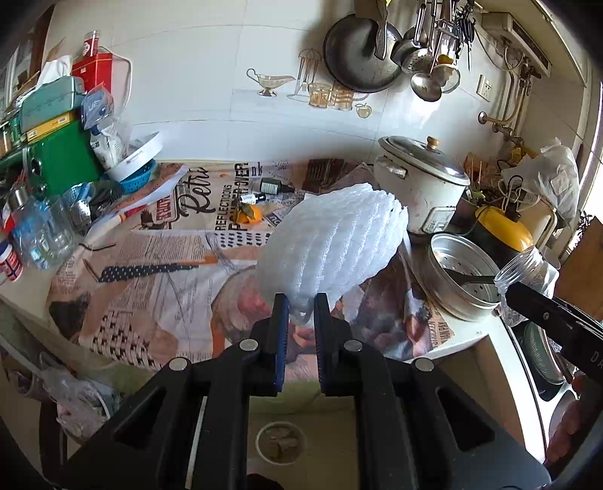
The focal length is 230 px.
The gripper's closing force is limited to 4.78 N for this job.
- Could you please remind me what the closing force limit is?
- 4.78 N
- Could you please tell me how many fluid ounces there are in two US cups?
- There are 16 US fluid ounces in two US cups.
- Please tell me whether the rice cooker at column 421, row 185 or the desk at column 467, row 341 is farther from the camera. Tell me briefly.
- It would be the rice cooker.
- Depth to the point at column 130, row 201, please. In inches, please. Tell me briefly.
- 16.6 in or so.
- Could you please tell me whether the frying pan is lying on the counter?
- No, the frying pan is hanging on the wall.
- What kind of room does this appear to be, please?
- A cluttered kitchen
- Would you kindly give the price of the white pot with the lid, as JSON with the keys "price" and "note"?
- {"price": null, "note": "The price can't be told from the photo."}
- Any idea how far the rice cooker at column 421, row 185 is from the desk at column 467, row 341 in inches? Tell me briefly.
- I get 12.8 in.
